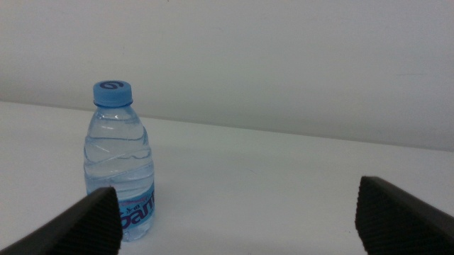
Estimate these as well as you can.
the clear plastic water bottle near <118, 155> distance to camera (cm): 28.9
